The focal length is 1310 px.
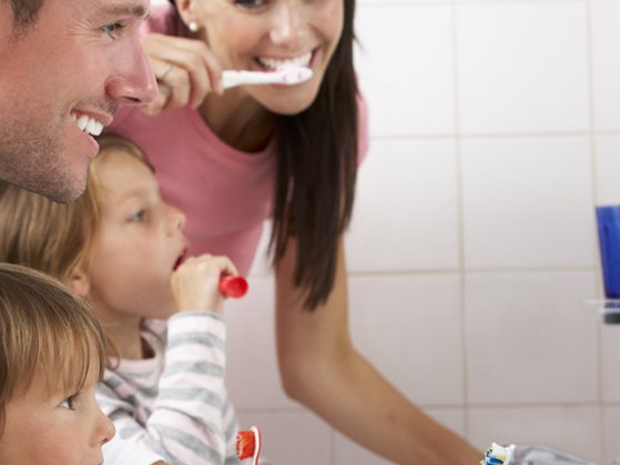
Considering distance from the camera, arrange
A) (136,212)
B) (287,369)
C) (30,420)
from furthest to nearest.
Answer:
(287,369) > (136,212) > (30,420)

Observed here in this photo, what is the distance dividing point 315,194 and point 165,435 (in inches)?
21.8

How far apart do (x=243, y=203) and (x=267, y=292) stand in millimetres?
298

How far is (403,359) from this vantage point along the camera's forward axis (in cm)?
221

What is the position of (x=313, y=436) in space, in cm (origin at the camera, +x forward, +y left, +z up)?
(223, 0, -35)

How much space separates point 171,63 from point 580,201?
0.82 metres

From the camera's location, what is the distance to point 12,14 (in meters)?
1.12

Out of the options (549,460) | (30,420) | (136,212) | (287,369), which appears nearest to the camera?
(30,420)

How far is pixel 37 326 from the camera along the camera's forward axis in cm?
103

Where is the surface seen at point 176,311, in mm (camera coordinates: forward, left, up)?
(1692, 173, -103)

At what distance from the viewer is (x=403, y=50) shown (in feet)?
7.12

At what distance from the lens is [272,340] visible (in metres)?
2.23

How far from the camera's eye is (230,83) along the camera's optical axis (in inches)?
69.7

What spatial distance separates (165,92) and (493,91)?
2.27 ft

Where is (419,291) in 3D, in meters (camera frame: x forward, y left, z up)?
(2.21, -0.18, -0.10)

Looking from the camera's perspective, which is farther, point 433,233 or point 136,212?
point 433,233

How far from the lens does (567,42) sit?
216 centimetres

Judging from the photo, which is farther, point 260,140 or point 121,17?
point 260,140

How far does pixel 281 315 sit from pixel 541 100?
0.56 metres

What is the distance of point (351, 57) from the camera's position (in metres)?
1.91

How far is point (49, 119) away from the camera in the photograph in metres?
1.16

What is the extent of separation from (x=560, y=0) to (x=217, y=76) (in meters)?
0.71
